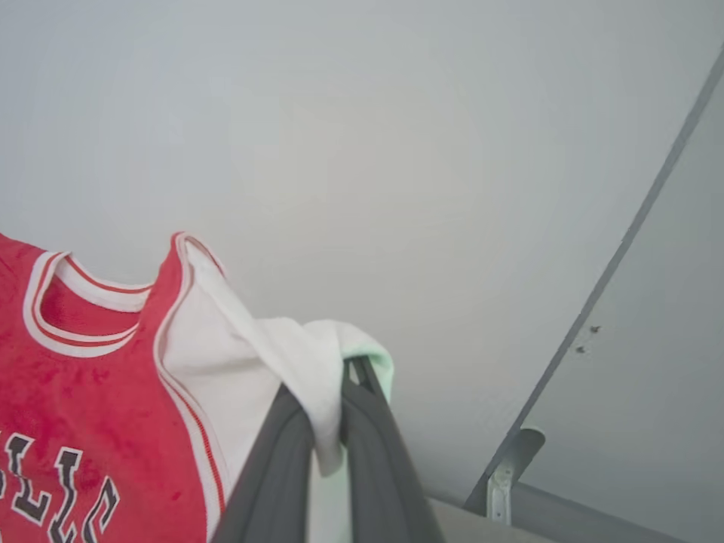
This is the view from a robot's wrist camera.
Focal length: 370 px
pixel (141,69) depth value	43.6 centimetres
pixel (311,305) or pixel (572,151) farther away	pixel (311,305)
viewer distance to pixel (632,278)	39.3 centimetres
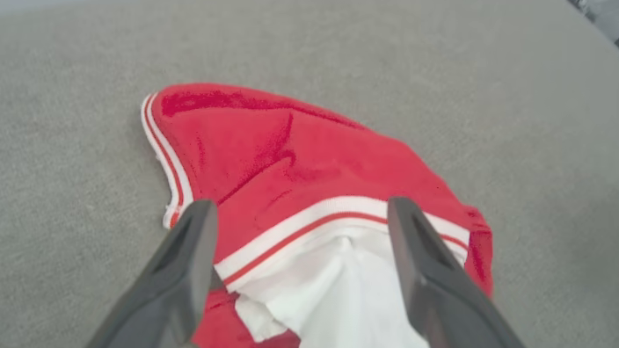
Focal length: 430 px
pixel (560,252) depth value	33.4 centimetres
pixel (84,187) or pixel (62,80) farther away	pixel (62,80)
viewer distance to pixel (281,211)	23.0 centimetres
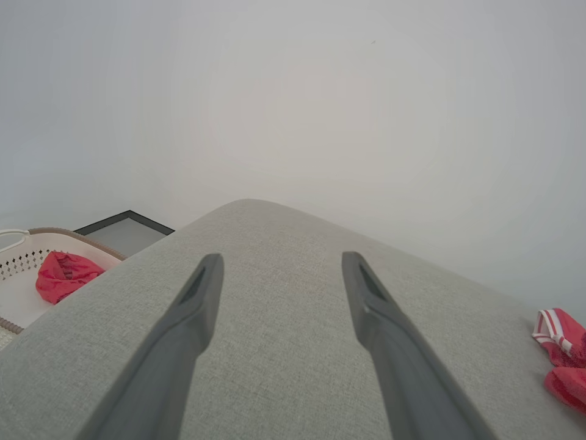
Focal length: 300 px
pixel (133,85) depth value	86.5 centimetres
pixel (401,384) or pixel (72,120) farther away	pixel (72,120)
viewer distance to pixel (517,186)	66.9 centimetres
